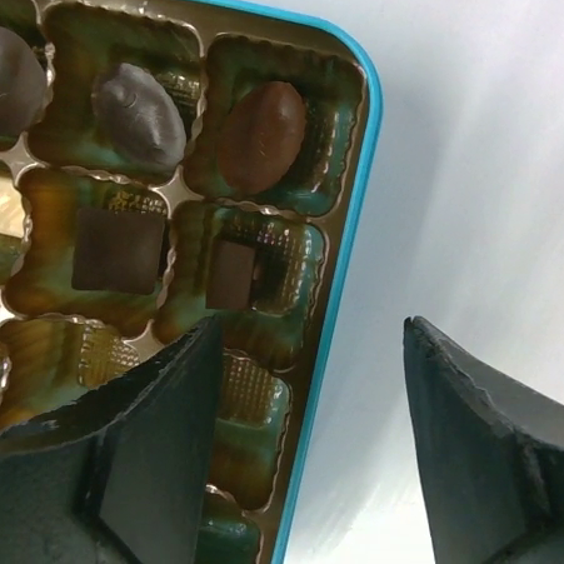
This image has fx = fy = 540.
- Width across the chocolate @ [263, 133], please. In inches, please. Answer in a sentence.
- A grasp on the chocolate @ [263, 133] requires a jaw opening of about 1 inch.
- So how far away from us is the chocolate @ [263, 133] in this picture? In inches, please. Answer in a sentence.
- Measured from the camera, the chocolate @ [263, 133] is 6 inches away.
